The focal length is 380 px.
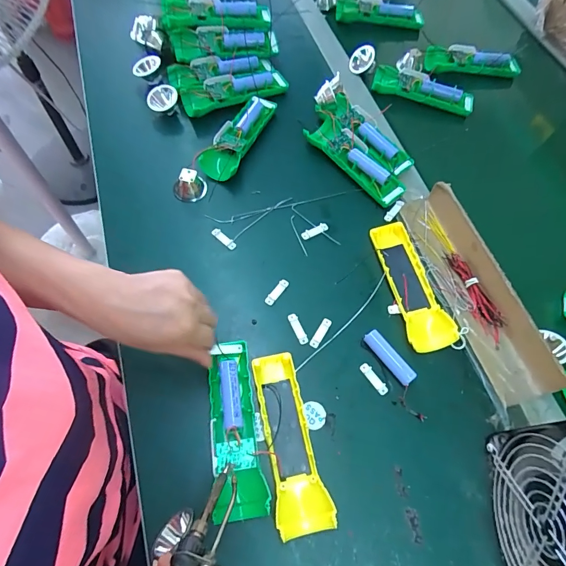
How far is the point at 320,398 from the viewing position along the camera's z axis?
1.324ft

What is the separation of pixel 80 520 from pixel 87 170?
5.046 feet

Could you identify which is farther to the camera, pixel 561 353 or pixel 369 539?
pixel 561 353

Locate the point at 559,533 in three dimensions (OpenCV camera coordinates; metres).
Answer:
(0.206, 0.187, 0.284)

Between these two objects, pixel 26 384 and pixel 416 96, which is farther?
pixel 416 96

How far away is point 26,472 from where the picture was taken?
0.226 meters

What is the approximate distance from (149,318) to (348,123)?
16.31 inches

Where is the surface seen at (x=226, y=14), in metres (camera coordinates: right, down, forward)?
(-0.096, -0.451, 0.639)

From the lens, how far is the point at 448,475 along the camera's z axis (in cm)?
37.4

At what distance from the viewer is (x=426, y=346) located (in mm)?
430

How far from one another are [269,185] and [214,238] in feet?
0.375

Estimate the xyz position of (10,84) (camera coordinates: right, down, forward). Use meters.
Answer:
(-0.952, -0.694, 1.322)

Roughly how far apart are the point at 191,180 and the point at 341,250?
0.219m

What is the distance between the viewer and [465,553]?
347mm

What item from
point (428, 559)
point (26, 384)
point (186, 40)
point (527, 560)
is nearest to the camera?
point (26, 384)

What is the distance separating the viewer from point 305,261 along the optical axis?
479 mm

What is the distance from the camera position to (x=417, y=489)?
0.369 meters

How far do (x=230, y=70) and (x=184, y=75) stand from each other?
7.5cm

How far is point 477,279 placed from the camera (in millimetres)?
457

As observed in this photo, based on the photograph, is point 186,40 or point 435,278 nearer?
point 435,278

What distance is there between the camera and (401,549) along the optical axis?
34.7 centimetres

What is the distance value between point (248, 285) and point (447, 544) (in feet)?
1.070

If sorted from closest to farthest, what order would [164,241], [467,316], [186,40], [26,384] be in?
[26,384] < [467,316] < [164,241] < [186,40]
